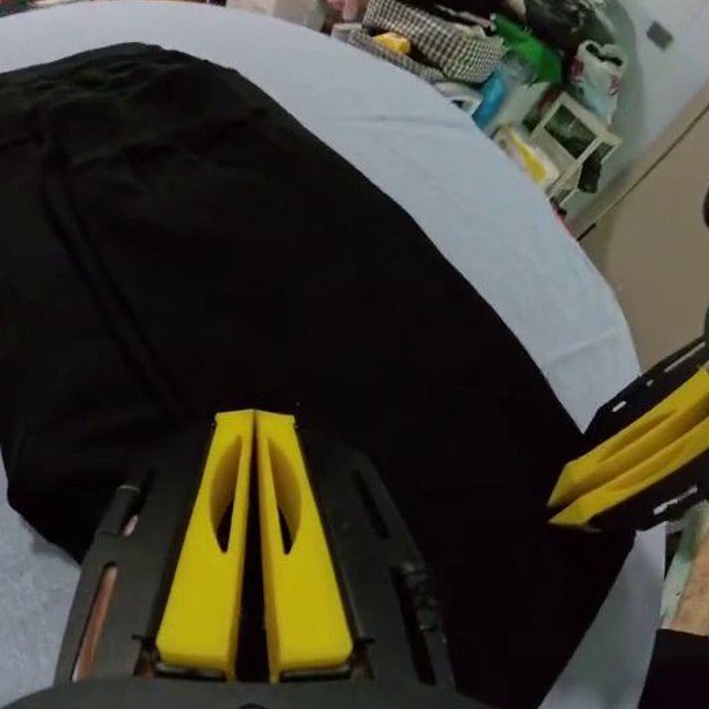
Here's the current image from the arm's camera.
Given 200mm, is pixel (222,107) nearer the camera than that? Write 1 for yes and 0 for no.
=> 0
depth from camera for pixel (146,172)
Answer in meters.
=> around 0.188m
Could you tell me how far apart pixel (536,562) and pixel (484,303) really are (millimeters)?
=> around 160mm
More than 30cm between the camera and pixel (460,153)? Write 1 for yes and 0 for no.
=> 1
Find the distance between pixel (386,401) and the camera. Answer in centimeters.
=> around 19.0cm
